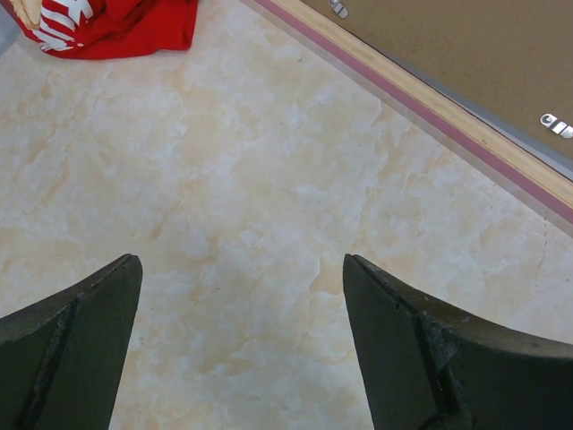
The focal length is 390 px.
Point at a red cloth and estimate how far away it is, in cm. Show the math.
Pixel: (90, 29)
Edges: (21, 29), (193, 29)
Apparent span = 193 − 21 = 172 px
Actual span ≈ 18.3 cm
Distance = focal length × actual span / apparent span = 390 × 18.3 / 172 = 41.5 cm
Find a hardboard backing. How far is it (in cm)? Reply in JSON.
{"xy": [520, 54], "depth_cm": 31.1}
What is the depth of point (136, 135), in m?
0.398
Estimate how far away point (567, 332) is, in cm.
27.6
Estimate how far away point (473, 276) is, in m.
0.297
